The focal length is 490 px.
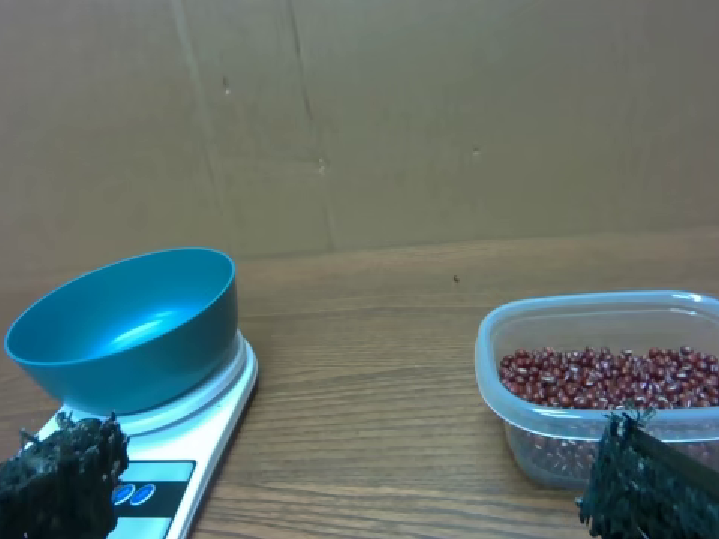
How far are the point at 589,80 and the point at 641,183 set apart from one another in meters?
0.133

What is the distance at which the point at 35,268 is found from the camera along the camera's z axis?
0.747m

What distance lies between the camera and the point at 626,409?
26.7 centimetres

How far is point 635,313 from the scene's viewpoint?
32.1 cm

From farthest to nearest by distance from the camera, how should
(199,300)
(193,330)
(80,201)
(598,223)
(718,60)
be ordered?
(80,201) → (598,223) → (718,60) → (199,300) → (193,330)

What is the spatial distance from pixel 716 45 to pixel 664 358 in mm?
362

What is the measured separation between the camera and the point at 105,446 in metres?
0.088

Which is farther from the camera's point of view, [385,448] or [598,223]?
[598,223]

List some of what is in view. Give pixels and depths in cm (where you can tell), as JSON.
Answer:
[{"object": "white scale", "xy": [174, 451], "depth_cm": 32.9}, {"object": "teal-blue bowl", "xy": [129, 330], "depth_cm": 43.4}, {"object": "clear plastic tub", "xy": [637, 391]}]

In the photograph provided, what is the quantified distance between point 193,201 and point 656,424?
584mm

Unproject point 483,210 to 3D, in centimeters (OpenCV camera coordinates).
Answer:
(15.0, -7.2, 59.2)

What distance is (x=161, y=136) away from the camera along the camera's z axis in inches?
24.52

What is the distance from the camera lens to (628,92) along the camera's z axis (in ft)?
1.672

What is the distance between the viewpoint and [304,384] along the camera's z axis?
40.8cm

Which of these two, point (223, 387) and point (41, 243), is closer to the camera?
point (223, 387)

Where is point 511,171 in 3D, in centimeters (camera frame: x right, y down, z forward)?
(17.7, -11.5, 56.6)

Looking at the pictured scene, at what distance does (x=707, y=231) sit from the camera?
53.7cm

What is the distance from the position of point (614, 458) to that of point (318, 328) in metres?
0.404
